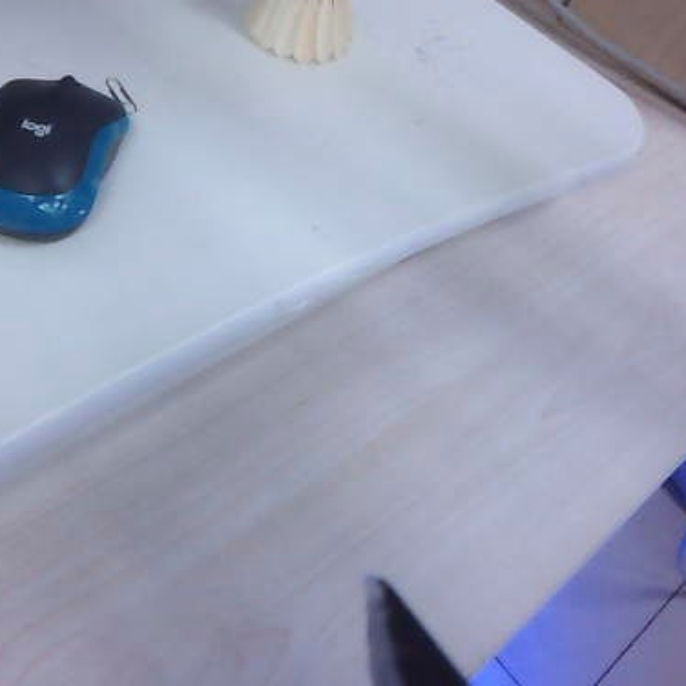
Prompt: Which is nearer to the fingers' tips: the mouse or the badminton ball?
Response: the mouse

